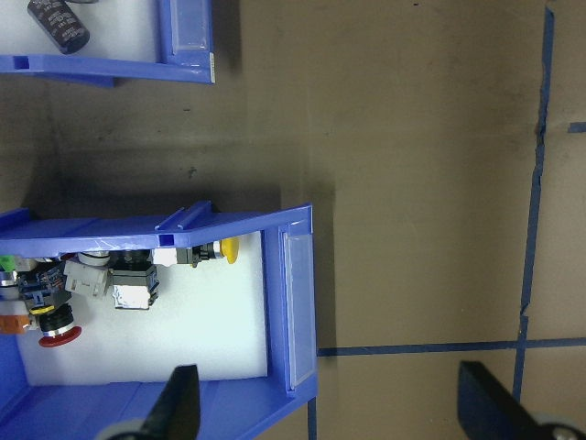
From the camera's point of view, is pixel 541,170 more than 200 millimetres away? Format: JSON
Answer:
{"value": true}
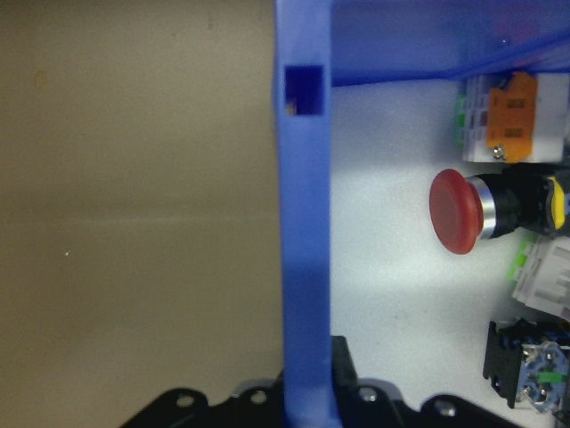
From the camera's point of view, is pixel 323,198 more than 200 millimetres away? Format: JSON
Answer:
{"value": false}
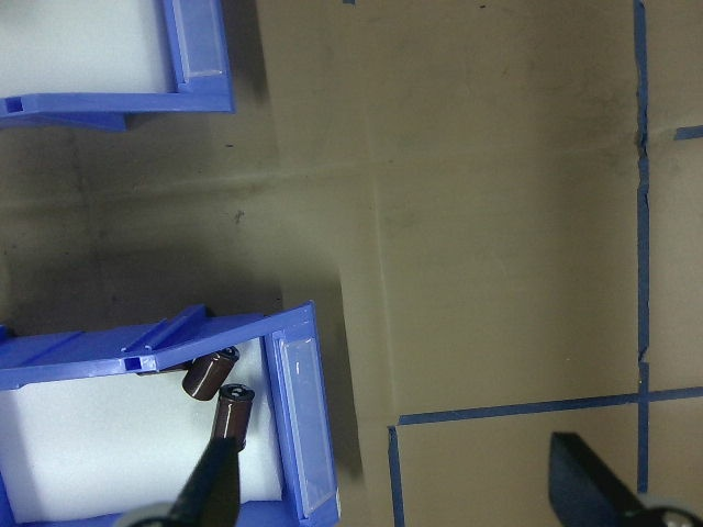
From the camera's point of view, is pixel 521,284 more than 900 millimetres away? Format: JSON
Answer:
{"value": false}
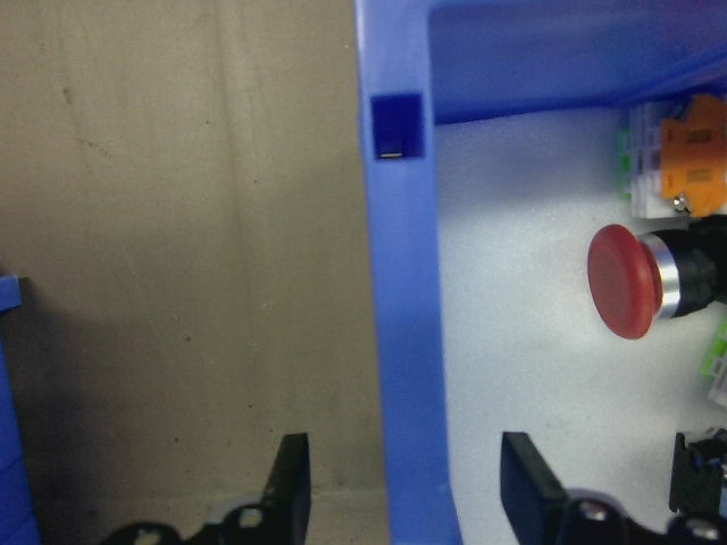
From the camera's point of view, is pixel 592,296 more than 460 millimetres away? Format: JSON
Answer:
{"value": false}
